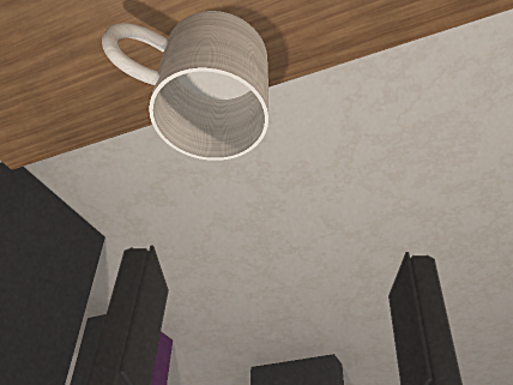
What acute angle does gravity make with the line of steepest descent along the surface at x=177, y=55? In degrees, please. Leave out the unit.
1
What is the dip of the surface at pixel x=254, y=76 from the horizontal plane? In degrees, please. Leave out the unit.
90
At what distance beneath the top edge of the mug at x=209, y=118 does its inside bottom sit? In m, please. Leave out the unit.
0.07
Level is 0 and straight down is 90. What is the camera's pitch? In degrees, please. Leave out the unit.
41
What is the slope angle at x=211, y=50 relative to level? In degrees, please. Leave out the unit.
90
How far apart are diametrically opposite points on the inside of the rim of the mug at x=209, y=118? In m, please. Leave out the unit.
0.08
